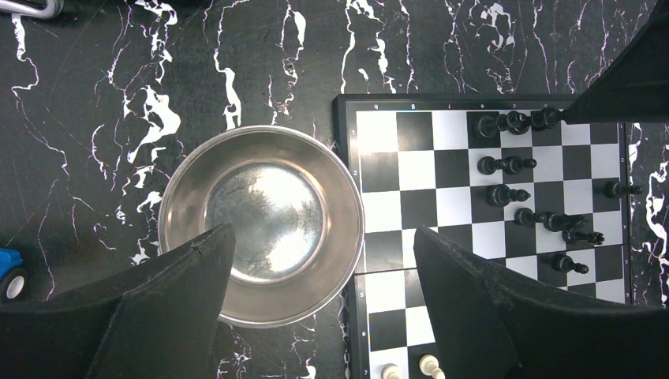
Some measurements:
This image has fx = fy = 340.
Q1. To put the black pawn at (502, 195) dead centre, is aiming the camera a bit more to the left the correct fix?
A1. no

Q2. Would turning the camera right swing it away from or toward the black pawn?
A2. toward

